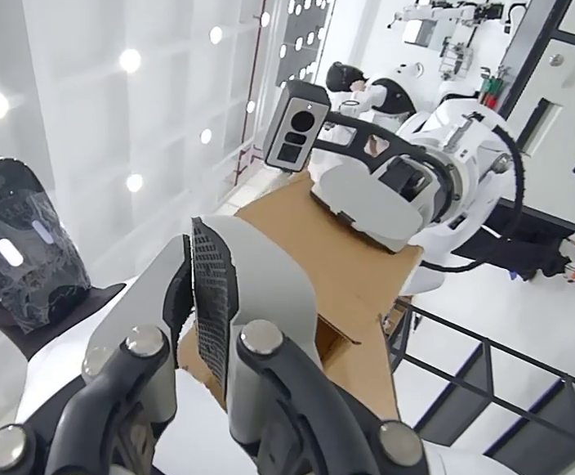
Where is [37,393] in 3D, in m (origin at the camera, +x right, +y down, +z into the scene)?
(-0.257, 0.162, 0.364)

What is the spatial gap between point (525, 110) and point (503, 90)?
0.108 m

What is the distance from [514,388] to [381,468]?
2.739 m

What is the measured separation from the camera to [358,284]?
0.180m

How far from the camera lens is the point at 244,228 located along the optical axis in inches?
4.28

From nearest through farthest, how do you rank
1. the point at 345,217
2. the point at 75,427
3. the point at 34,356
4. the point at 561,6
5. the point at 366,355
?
the point at 75,427 → the point at 366,355 → the point at 345,217 → the point at 34,356 → the point at 561,6

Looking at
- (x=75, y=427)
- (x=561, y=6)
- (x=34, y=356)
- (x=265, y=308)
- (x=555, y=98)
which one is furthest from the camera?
(x=555, y=98)

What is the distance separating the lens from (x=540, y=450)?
1897 mm

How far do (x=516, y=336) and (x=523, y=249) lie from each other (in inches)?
23.61

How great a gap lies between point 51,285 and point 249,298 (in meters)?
0.468

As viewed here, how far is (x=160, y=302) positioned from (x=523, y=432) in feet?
8.011

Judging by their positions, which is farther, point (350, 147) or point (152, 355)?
point (350, 147)

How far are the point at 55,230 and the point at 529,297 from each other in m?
2.982

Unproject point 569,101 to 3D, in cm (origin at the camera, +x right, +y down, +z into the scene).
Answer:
(57.8, -27.8, 88.0)

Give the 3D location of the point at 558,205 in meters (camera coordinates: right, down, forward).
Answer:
(0.624, -0.072, 0.997)

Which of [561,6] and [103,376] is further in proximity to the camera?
[561,6]

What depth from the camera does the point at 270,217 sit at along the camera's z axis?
0.192 m

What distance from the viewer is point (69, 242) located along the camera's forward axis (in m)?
0.491

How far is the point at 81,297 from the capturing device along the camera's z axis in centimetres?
48.6

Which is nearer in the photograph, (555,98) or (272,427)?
(272,427)

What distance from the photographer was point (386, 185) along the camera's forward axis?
236 mm

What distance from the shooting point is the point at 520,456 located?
6.552 ft

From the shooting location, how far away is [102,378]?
72 mm
